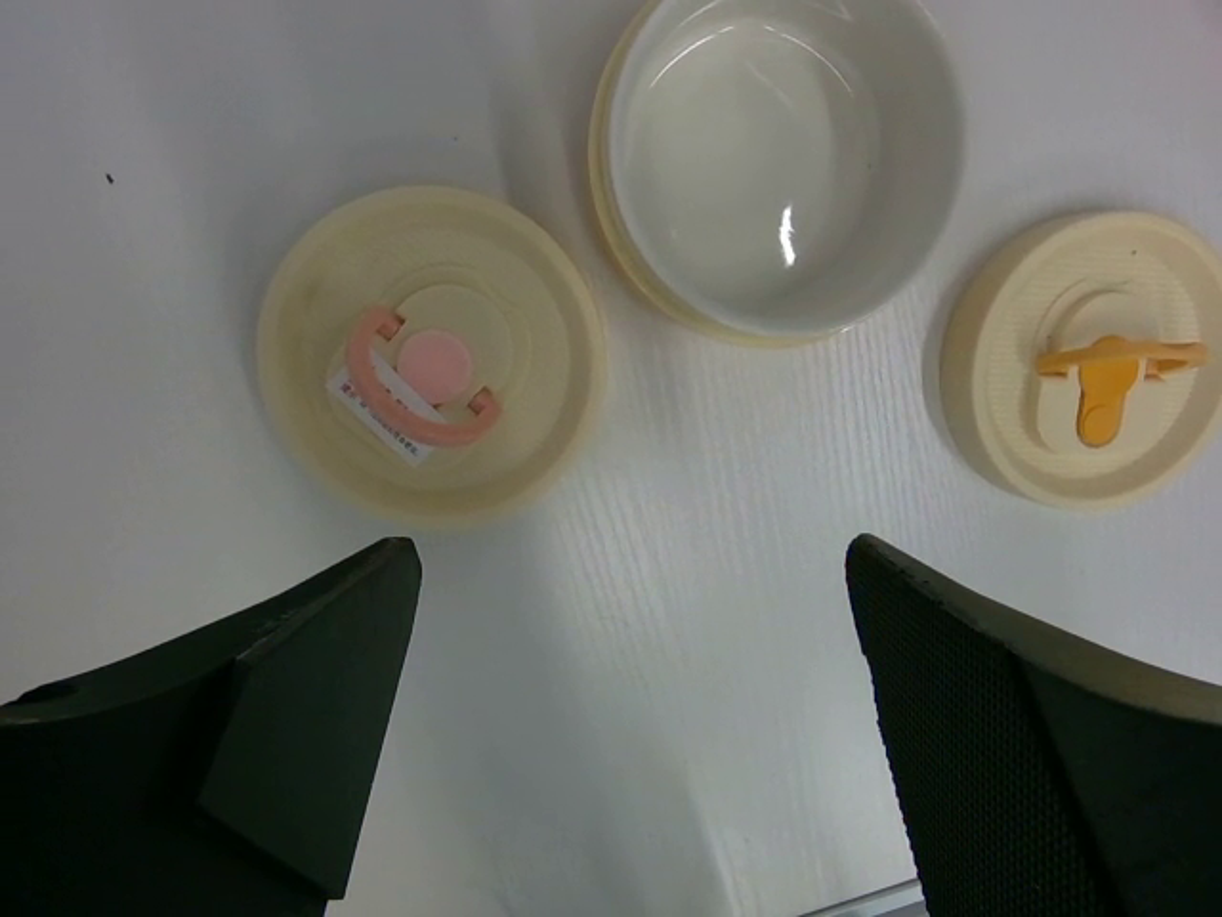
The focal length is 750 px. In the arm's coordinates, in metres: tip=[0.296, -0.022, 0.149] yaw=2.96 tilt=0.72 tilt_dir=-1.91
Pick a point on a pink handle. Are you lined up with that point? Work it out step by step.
Pink handle: pixel (379, 319)
Spot straight below the gripper: (583, 454)
Offset right in the image: about -0.067 m
Offset up in the image: about 0.049 m
Image right, in the arm's axes = (cos(yaw), sin(yaw)) = (cos(2.96), sin(2.96)) = (-0.984, 0.181)
Image up, in the arm's axes = (-sin(yaw), cos(yaw)) = (-0.181, -0.984)
Move = offset right * image right + offset up * image up = -0.067 * (-0.984, 0.181) + 0.049 * (-0.181, -0.984) = (0.057, -0.060) m
Target = tip + move = (0.296, -0.022) + (0.057, -0.060) = (0.353, -0.082) m
Distance to move = sqrt(0.057^2 + (-0.060)^2) = 0.083 m
Lined up (within 0.02 m)? 0.083 >= 0.02, so no
